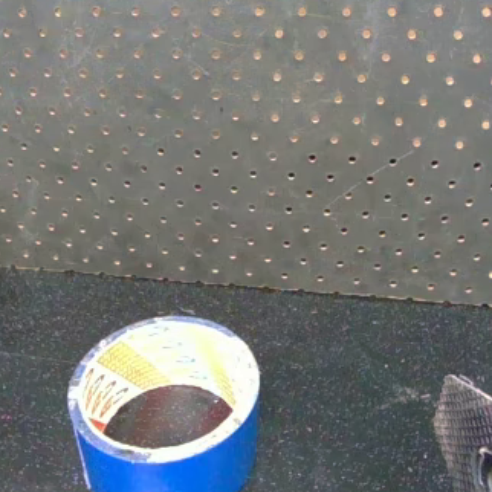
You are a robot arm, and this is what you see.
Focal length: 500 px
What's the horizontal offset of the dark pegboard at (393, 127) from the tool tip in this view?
right by 0.113 metres
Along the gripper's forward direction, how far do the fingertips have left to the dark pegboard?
0.235 metres
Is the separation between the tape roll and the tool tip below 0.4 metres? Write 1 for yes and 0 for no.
1
